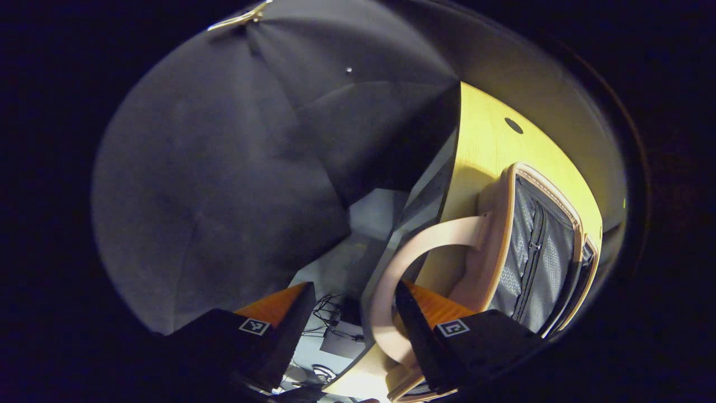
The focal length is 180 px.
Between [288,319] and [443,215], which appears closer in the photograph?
[288,319]

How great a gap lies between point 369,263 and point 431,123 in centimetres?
76.9

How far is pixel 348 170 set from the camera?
57.4 centimetres

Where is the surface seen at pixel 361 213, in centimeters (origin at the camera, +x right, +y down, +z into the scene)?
(-0.5, 5.0, 96.8)

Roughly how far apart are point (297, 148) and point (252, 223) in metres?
0.230

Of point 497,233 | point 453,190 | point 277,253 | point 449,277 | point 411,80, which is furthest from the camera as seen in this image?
point 277,253

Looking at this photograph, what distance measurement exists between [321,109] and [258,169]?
0.652 feet

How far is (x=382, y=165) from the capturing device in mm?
681

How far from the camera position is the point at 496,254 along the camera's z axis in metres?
0.099

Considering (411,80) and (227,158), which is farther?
(411,80)

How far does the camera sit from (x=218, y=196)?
262 millimetres

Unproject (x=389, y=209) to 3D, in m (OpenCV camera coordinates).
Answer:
(0.147, 0.023, 0.979)

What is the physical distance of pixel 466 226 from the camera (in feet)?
0.431

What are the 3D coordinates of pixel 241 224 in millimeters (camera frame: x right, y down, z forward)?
(-282, 52, 357)

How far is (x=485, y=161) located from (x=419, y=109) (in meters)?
0.365

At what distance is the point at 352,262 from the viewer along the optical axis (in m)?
0.884

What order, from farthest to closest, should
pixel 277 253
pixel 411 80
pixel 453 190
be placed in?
pixel 277 253 > pixel 411 80 > pixel 453 190

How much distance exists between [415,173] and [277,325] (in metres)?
0.827

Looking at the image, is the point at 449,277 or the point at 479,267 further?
the point at 449,277

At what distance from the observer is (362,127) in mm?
462

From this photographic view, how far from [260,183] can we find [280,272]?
0.516 metres

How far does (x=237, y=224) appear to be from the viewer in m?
0.344

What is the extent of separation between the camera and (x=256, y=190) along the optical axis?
0.327 meters
